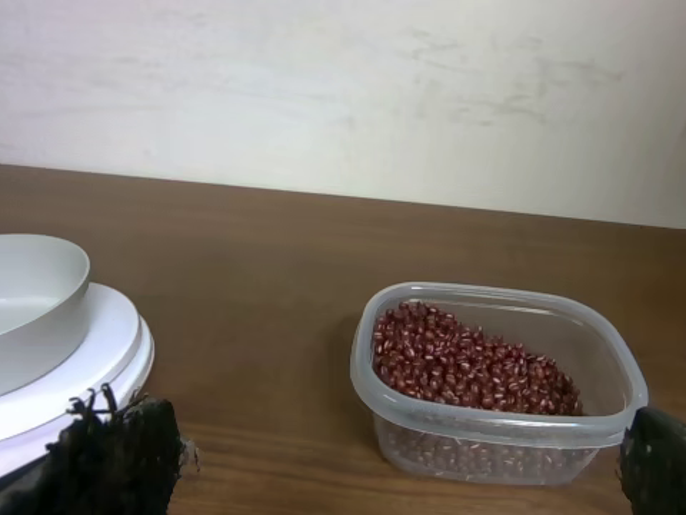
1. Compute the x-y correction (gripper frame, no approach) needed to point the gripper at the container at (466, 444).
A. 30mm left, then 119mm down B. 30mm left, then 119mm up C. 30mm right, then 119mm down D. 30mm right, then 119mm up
C
